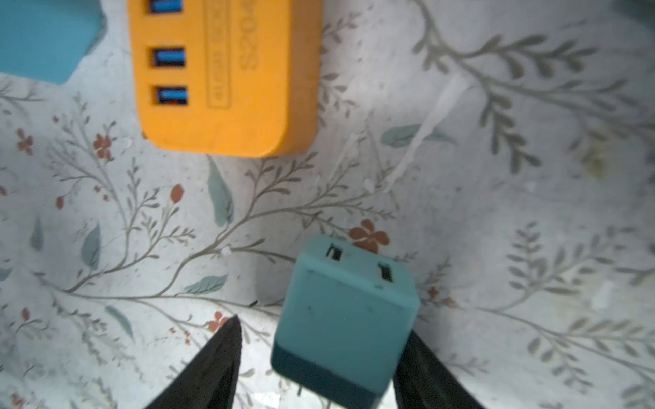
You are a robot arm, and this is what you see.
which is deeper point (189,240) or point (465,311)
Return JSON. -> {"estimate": "point (189,240)"}
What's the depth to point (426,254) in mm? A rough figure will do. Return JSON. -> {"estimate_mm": 87}
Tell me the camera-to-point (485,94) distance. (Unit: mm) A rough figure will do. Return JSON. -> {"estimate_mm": 72}
